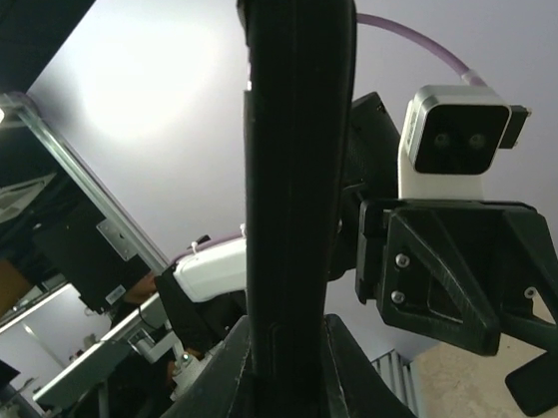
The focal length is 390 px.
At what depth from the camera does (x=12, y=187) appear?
13.398ft

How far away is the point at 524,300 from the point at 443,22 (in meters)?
0.594

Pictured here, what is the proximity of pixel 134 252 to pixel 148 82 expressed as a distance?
16.55 inches

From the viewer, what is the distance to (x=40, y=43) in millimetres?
3280

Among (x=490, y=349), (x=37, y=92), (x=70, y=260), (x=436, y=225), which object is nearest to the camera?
(x=490, y=349)

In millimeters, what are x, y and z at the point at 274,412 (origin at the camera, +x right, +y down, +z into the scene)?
(-1, 34, 67)

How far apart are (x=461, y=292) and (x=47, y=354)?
173.08 inches

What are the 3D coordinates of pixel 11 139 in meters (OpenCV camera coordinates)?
(-2.717, -0.711, 3.975)

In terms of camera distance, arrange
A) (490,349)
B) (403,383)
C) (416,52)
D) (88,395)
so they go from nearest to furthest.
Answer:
(490,349) < (416,52) < (403,383) < (88,395)

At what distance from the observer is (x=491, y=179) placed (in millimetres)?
702

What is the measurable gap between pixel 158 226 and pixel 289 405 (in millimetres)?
853

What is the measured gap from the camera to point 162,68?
757mm

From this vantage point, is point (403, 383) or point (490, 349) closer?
point (490, 349)

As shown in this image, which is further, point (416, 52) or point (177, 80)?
point (177, 80)

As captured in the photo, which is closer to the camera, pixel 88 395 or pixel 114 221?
pixel 114 221

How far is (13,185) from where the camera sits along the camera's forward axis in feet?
13.807

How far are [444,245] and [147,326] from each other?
89.8 centimetres

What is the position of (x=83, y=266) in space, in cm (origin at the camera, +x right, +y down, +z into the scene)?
(-45.6, 13.5, 92.0)

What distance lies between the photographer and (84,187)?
858mm

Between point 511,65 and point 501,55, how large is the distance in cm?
2.4

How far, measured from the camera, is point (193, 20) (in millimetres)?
718

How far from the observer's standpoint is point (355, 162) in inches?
11.23

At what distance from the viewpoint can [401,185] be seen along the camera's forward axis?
9.06 inches
